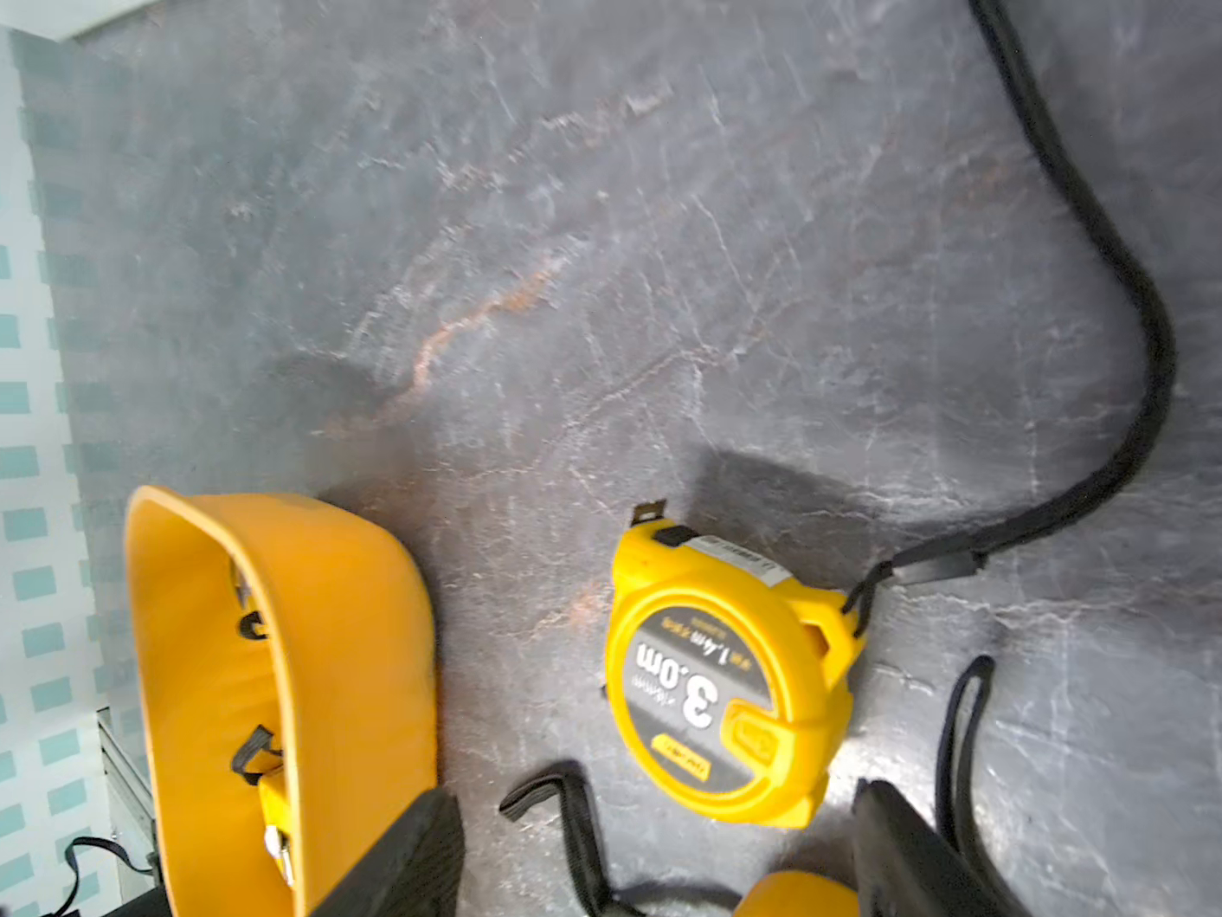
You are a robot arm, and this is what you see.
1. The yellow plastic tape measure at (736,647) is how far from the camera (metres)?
around 0.129 metres
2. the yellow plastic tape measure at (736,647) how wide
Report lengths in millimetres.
around 60 millimetres
